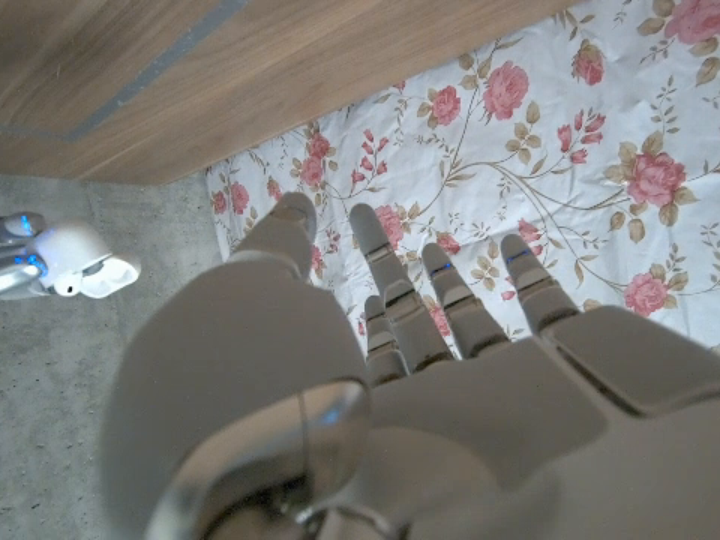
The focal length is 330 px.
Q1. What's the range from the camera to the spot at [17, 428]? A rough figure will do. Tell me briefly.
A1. 25 inches from the camera.

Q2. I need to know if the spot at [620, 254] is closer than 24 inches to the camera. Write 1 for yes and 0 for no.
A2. 1

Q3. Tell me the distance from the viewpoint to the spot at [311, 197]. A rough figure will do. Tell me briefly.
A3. 27 inches.

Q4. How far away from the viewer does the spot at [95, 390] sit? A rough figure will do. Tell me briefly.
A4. Estimated at 29 inches.

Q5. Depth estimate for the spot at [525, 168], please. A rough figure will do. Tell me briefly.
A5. 18 inches or so.

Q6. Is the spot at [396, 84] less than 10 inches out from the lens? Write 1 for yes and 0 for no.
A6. 0

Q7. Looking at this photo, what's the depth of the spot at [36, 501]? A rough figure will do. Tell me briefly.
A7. 26 inches.

